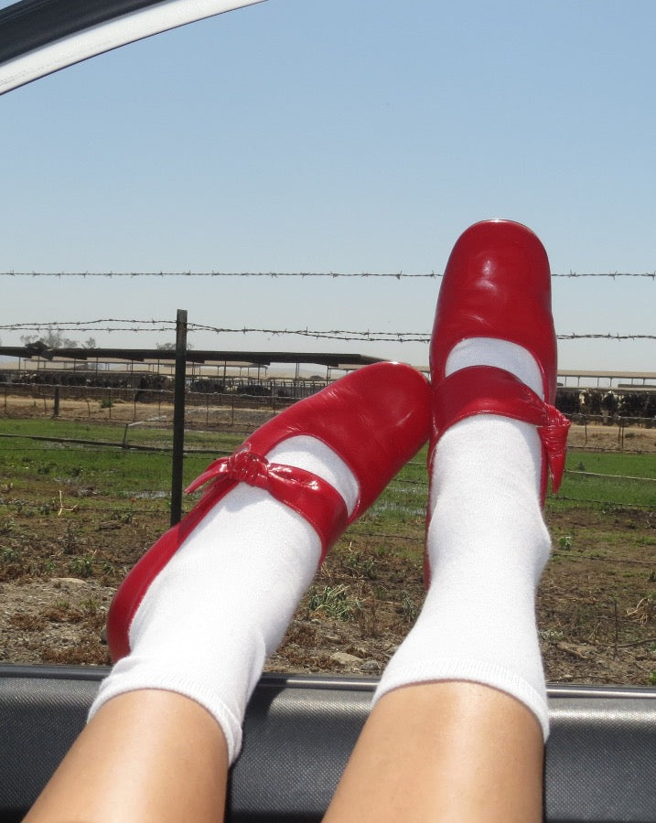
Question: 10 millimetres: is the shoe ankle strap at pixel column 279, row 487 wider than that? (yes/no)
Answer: yes

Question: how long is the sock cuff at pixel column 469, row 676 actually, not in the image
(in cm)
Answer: about 7.2 centimetres

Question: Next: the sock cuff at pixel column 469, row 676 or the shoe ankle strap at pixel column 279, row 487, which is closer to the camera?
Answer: the sock cuff

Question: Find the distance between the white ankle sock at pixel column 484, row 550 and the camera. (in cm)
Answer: about 65.4 centimetres

